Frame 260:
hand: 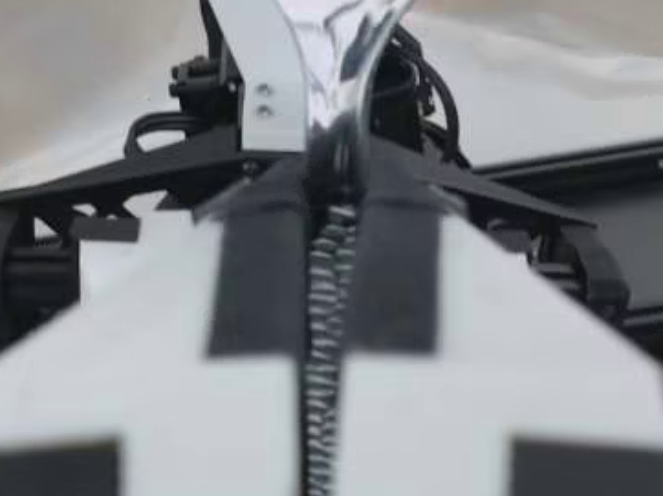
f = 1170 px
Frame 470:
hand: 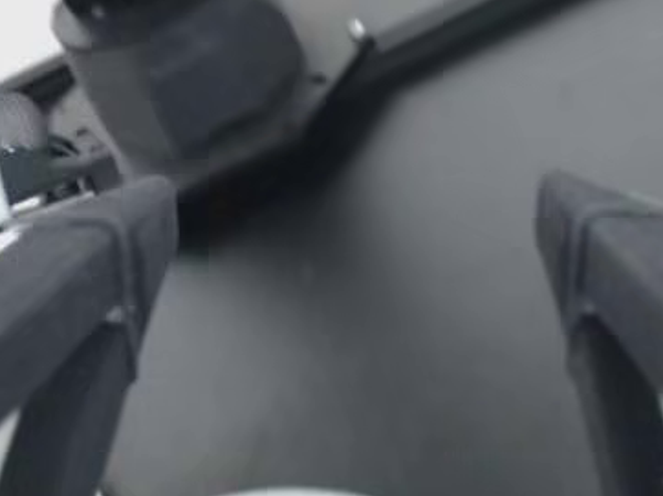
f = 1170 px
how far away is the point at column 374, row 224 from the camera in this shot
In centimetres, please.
~53.9 centimetres.

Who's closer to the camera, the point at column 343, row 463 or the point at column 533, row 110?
The point at column 343, row 463.

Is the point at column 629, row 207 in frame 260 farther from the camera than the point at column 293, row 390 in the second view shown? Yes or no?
Yes.

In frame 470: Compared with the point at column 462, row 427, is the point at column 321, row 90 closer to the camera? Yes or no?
No.

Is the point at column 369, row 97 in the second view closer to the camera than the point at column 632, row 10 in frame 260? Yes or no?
Yes.

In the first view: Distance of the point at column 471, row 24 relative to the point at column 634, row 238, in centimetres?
~27.9 centimetres.

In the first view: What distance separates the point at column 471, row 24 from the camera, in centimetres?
~88.7 centimetres.

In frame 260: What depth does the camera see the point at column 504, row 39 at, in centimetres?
~87.6 centimetres.

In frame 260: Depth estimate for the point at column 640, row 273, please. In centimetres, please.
~64.5 centimetres.

